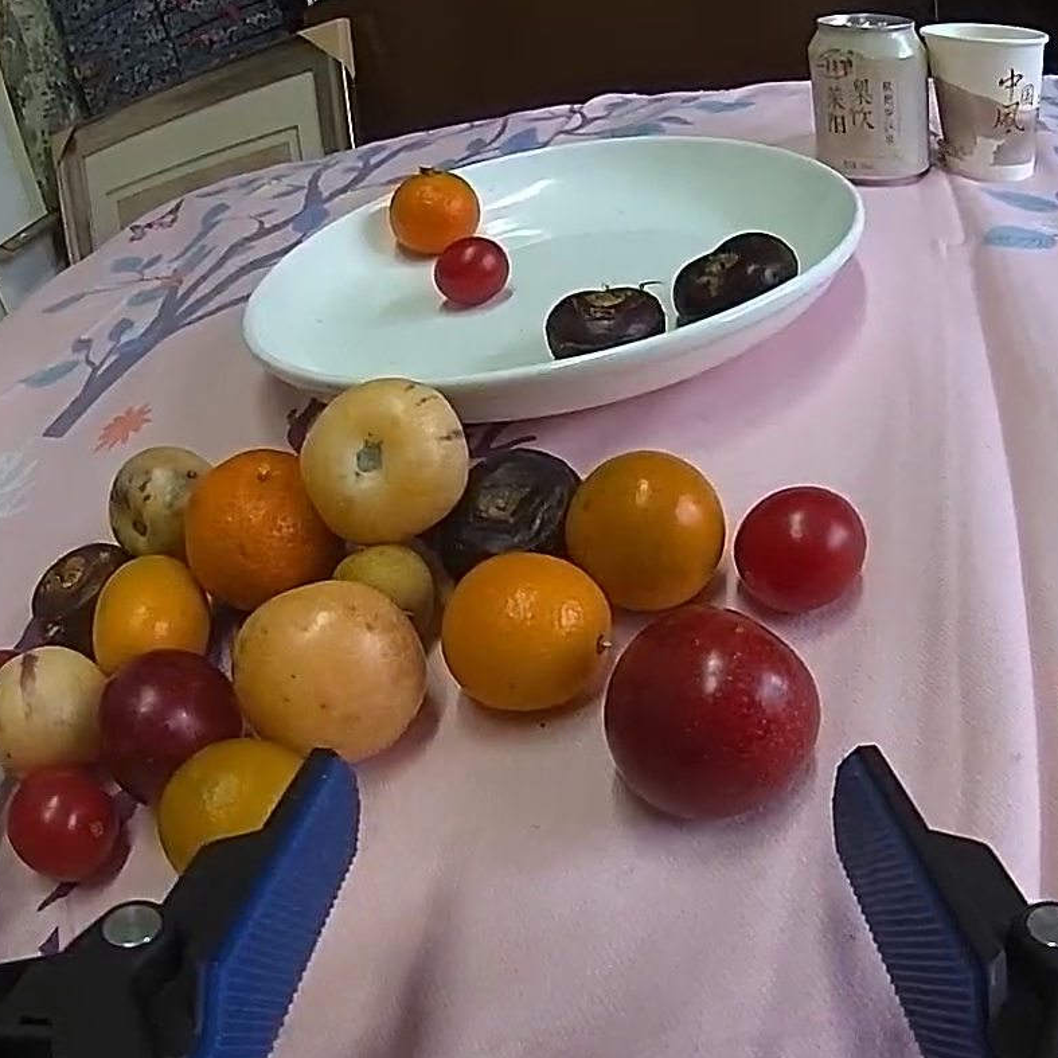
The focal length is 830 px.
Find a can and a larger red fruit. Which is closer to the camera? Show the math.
Can: pixel (866, 58), depth ~ 35.6 cm
Larger red fruit: pixel (710, 713), depth ~ 14.4 cm
Compare the depths: 14.4 < 35.6
Closer: larger red fruit
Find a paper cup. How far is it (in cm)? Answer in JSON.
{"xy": [986, 70], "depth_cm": 34.4}
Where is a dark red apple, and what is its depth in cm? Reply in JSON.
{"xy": [164, 707], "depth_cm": 16.5}
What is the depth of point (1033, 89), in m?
0.350
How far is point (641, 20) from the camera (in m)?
1.008
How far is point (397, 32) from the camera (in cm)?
106.3
